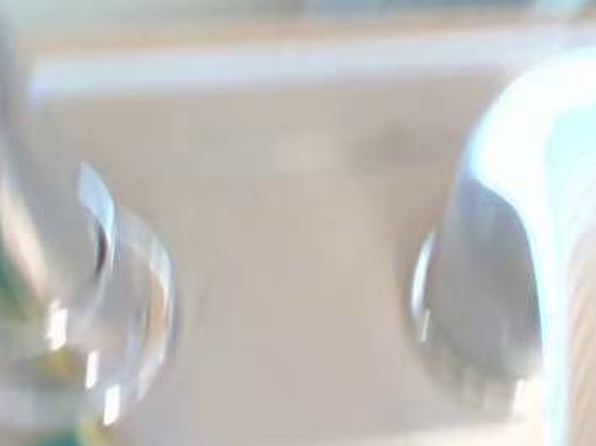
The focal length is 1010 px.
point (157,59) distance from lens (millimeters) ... 263
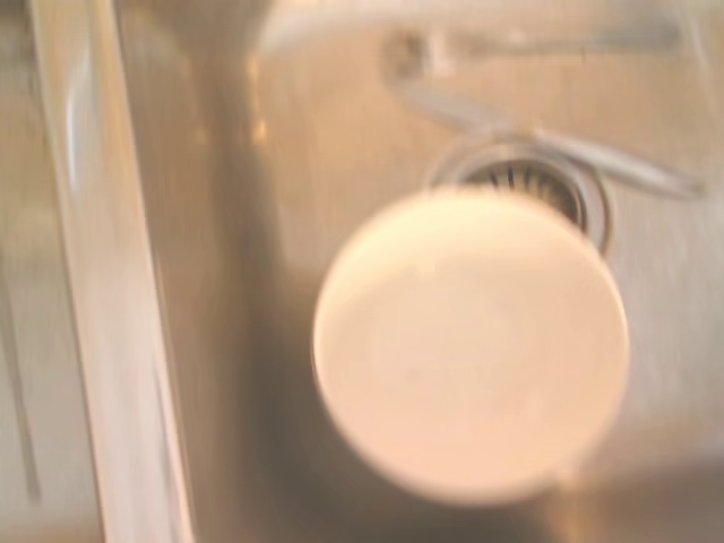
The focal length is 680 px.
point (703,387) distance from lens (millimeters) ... 423
